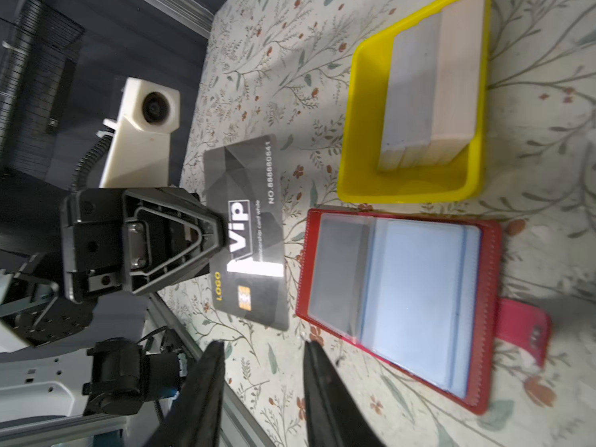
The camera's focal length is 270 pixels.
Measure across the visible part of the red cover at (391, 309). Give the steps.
True span: about 15.8 cm
Edges: (297, 302), (495, 318)
Apparent span = sqrt((495 - 297)^2 + (318 - 302)^2) = 199 px
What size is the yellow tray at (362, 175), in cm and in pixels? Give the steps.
True span: about 13.0 cm
Edges: (409, 202), (418, 11)
Apparent span = sqrt((418 - 409)^2 + (202 - 11)^2) = 191 px
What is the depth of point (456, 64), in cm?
15.8
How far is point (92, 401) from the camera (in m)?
0.359
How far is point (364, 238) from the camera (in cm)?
22.5
